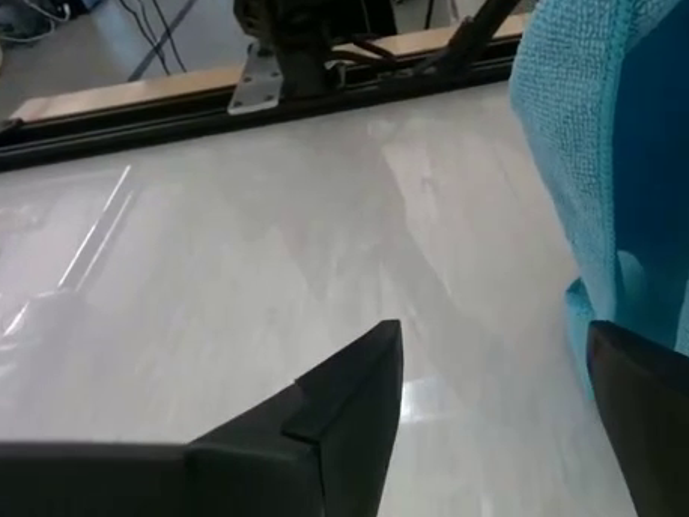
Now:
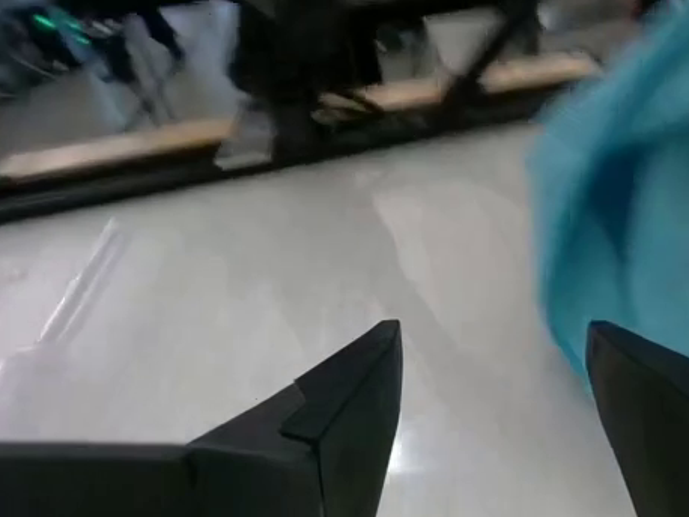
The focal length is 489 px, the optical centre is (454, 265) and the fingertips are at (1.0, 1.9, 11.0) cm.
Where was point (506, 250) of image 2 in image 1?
[515, 205]
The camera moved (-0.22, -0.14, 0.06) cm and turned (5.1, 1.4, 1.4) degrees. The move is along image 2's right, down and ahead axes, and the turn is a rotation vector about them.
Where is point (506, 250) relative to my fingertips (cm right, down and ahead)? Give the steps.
In image 1: (515, 205)
Lens distortion: small
Corrected for the turn = (515, 205) rotated by (-5.1, -1.4, -1.4) degrees = (502, 248)
Shift in x = 502 - 506 = -4 px, too small to triangulate
Depth by eye ≈ 35.0 cm
Right of the camera = (x - centre x) · depth / focal length = (506 - 454) · 35.0 / 489 = 3.7 cm
Down from the camera = (y - centre y) · depth / focal length = (250 - 265) · 35.0 / 489 = -1.1 cm
From the fingertips = (right, down, depth) - fingertips = (3.7, -1.1, 35.0) - (1.0, 1.9, 11.0) = (2.7, -3.0, 24.0) cm
Between the fingers? no
